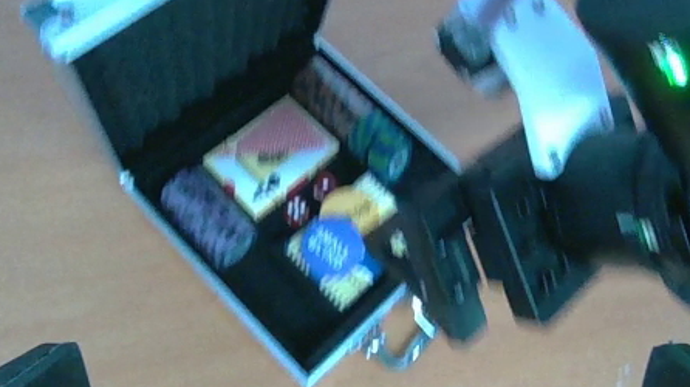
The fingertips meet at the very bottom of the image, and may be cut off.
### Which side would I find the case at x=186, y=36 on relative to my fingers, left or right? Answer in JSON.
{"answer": "left"}

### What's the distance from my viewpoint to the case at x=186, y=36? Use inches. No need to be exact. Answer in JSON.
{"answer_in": 15}

